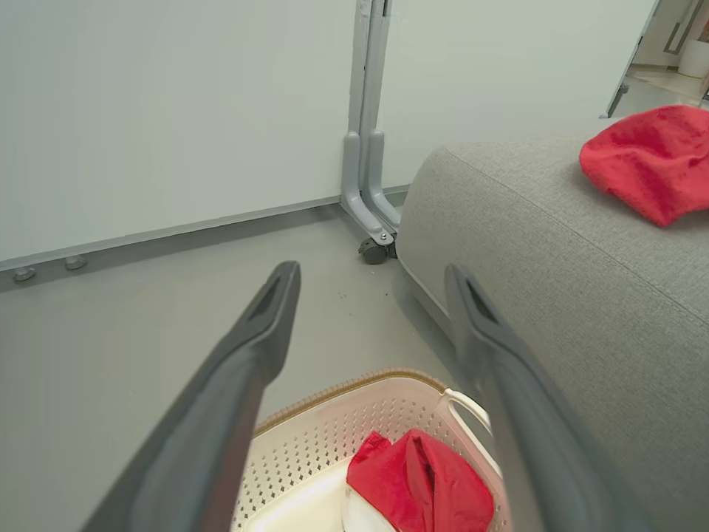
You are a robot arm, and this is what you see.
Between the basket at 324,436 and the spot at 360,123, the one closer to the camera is the basket at 324,436.
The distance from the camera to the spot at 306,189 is 840mm.
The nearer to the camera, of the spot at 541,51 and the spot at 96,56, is the spot at 96,56.
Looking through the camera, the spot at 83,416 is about 512mm away.
